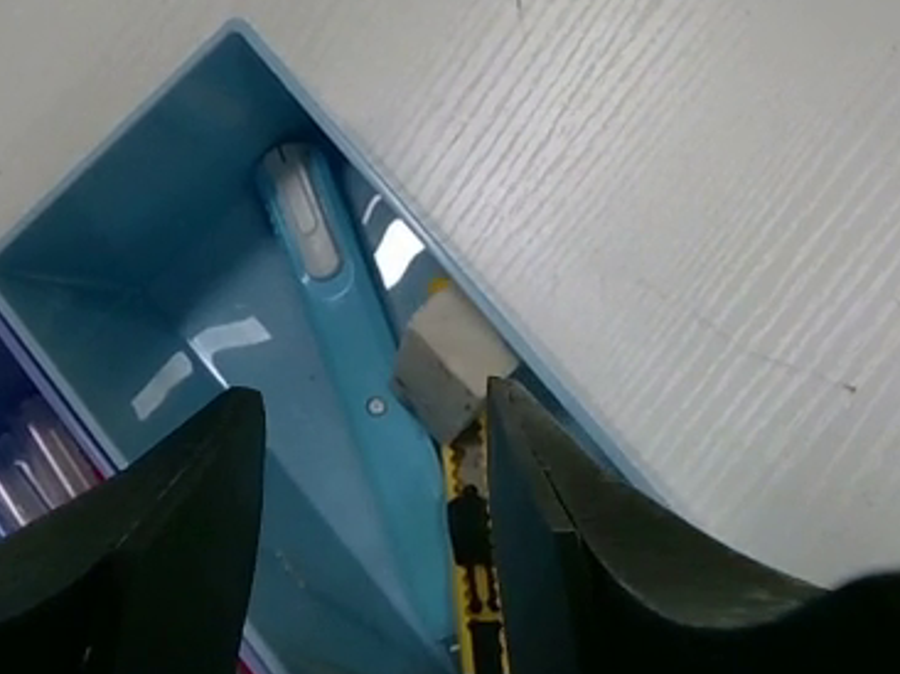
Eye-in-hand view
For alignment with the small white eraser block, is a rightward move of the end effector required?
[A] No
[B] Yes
[B]
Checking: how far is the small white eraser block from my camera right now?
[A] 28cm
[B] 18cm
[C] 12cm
[B]
